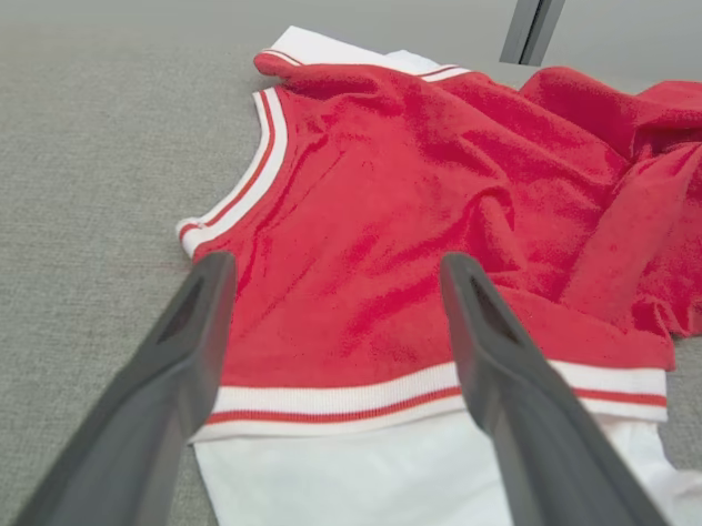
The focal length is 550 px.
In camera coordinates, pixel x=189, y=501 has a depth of 6.9 in.
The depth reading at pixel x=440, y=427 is 7.2 in.
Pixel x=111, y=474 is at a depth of 2.6 in.
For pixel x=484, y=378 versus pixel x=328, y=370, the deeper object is pixel x=328, y=370.
